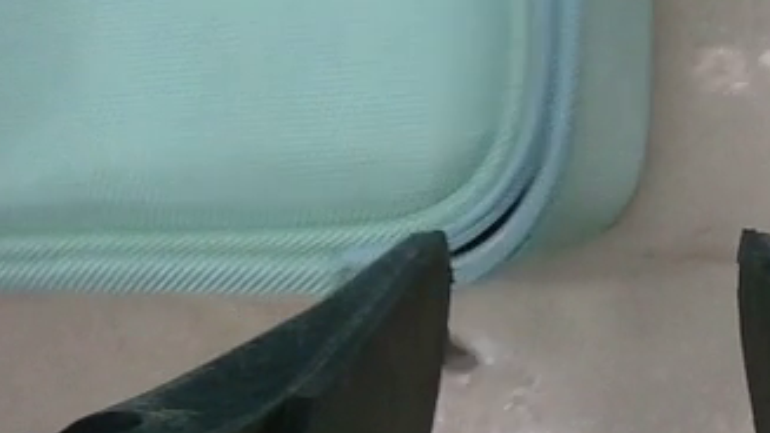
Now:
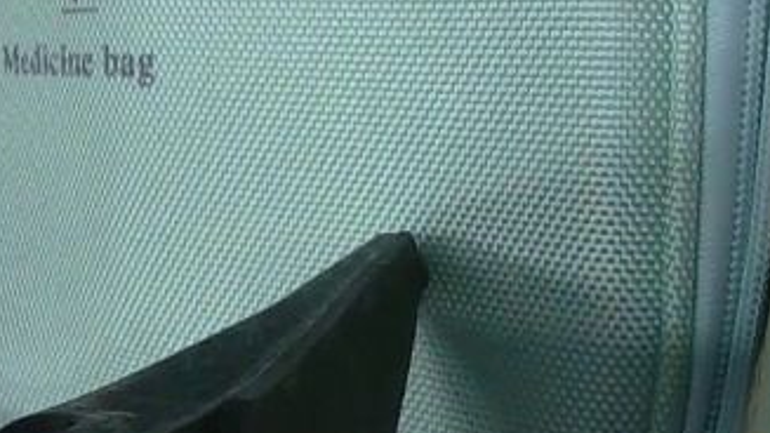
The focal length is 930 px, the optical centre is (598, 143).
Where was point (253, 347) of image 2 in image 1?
on the gripper
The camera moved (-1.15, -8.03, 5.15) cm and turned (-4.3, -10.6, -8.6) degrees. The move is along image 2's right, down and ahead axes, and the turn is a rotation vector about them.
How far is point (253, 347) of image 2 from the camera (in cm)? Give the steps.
In image 1: it moves with the camera, so can't triangulate
Estimated depth ≈ 9.6 cm
